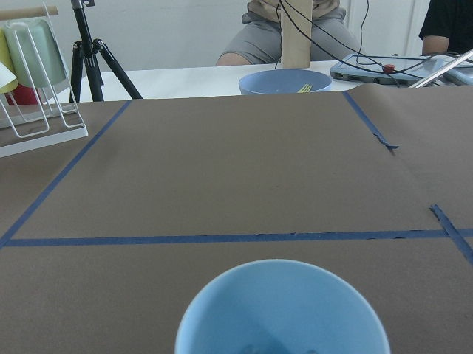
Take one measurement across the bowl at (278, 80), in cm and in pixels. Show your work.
True size: about 19.8 cm
Edge pixels: (238, 83), (331, 79)
Apparent size = sqrt((331 - 238)^2 + (83 - 79)^2) = 93 px
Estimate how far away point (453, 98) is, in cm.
56.8
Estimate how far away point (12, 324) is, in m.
0.240
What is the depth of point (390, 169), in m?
0.388
